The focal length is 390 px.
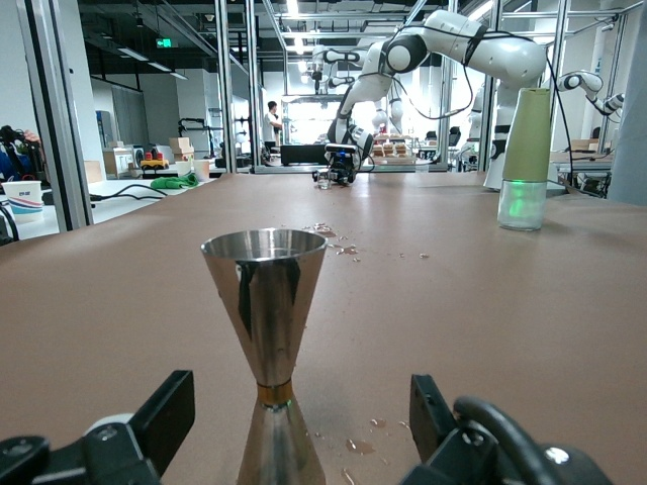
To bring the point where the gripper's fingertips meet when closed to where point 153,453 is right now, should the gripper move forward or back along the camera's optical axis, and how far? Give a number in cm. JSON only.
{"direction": "back", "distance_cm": 4.5}

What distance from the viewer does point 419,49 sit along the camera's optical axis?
47.63 inches

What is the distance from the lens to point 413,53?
1219 mm

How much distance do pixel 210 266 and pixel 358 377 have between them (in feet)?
0.526

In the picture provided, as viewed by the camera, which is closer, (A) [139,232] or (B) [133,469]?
(B) [133,469]

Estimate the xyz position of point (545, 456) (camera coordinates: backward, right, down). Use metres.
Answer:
(-0.094, 0.053, 0.051)

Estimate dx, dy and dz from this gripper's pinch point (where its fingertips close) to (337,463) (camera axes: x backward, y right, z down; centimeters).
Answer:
(-3.0, 1.6, 4.6)

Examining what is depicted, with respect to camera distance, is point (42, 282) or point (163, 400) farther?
point (42, 282)

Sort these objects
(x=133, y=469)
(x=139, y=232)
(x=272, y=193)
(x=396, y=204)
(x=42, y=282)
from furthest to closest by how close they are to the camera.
(x=272, y=193)
(x=396, y=204)
(x=139, y=232)
(x=42, y=282)
(x=133, y=469)

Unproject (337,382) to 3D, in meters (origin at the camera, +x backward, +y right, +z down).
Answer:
(-0.259, 0.007, 0.090)

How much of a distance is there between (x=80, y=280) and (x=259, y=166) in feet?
6.712

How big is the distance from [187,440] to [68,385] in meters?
0.108

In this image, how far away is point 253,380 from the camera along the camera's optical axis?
262 millimetres

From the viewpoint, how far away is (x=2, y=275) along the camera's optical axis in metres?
0.474

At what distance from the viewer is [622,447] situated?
0.201 metres

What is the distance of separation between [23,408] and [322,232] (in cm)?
48.7

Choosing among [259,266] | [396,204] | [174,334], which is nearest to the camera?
[259,266]

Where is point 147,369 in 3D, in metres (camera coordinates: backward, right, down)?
(-0.275, -0.127, 0.087)

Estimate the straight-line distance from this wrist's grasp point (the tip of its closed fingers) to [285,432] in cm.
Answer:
2.0

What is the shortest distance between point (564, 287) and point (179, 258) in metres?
0.476

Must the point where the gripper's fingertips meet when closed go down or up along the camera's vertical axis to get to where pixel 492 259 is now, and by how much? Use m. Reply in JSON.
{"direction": "up", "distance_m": 0.046}

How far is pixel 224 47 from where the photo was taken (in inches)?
65.56

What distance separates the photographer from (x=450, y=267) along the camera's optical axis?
48.8cm

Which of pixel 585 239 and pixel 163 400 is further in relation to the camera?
pixel 585 239

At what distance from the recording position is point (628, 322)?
334 mm

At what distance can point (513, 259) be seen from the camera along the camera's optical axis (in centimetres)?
51.7

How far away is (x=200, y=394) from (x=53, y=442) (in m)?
0.078
